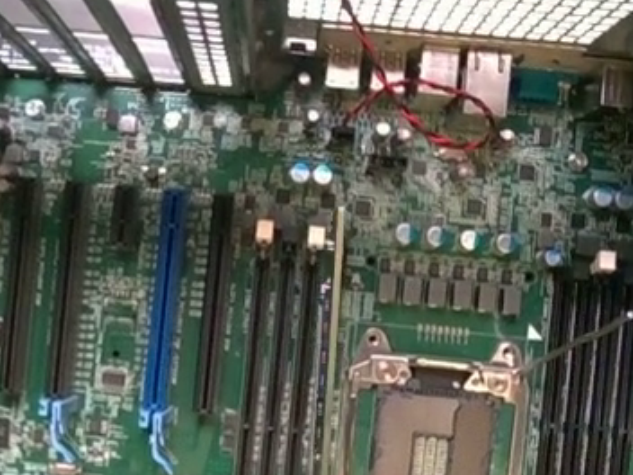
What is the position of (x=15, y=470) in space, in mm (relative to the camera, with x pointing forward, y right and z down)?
(282, -127, 98)

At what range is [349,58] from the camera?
0.948 ft

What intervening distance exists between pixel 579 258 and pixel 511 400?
65 mm

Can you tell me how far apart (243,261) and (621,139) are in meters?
0.167

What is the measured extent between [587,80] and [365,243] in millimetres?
110

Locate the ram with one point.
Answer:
[331, 367]

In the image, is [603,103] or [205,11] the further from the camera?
[603,103]

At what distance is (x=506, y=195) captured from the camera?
306 mm

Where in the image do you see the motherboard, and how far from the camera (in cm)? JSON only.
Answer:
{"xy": [98, 367], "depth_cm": 28.9}

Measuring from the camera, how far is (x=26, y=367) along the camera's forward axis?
286 mm

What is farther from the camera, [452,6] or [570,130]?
[570,130]

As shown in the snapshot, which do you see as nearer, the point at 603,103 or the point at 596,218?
the point at 603,103

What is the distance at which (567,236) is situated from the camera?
0.306 metres

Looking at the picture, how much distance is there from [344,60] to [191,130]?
0.227 feet

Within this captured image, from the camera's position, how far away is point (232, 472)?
0.287 m

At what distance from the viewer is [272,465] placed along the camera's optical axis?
11.35 inches

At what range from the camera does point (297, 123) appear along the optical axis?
0.302m

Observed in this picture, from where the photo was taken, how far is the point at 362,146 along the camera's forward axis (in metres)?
0.303

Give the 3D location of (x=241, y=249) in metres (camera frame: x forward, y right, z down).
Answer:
(0.296, -0.032, 0.005)
